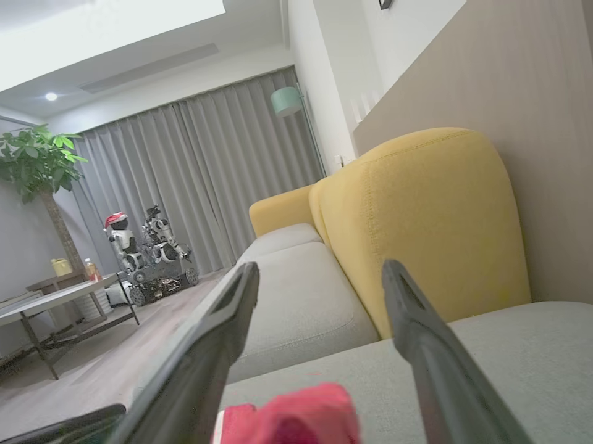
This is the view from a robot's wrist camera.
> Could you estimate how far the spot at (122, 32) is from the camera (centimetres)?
282.4
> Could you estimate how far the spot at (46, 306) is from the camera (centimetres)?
184.3
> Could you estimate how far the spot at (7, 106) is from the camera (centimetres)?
333.5
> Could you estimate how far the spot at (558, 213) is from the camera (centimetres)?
48.8
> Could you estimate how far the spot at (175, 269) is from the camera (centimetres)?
345.7
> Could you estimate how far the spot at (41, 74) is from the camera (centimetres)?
300.9
